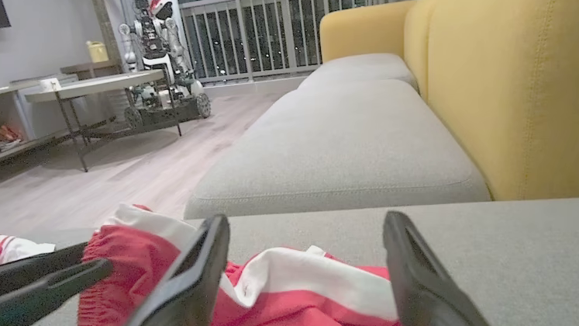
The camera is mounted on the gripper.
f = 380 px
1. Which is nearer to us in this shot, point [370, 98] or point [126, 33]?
point [370, 98]
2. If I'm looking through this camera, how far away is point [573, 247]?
roughly 0.34 m
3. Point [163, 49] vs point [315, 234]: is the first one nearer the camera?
no
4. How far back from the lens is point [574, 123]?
roughly 0.53 m
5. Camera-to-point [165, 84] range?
roughly 3.15 m
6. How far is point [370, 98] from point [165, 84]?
roughly 2.34 m
